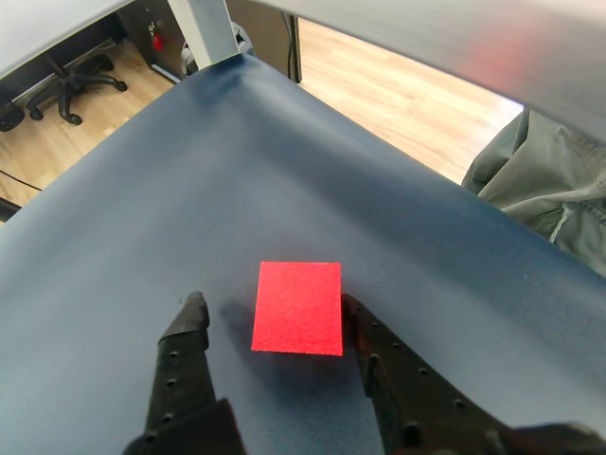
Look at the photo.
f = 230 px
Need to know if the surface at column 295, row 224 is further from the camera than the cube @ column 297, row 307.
Yes
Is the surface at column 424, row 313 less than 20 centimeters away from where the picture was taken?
Yes
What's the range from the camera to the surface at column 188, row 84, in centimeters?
22.5 centimeters
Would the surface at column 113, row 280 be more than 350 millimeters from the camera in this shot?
No
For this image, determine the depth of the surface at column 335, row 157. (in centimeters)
18.0 centimeters
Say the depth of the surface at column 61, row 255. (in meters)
0.167 meters
